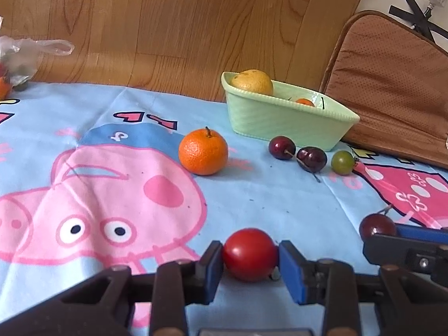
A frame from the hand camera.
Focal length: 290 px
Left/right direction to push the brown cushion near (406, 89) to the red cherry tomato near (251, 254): left.
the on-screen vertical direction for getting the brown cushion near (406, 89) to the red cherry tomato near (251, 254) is down
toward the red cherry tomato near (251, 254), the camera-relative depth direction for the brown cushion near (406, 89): closer
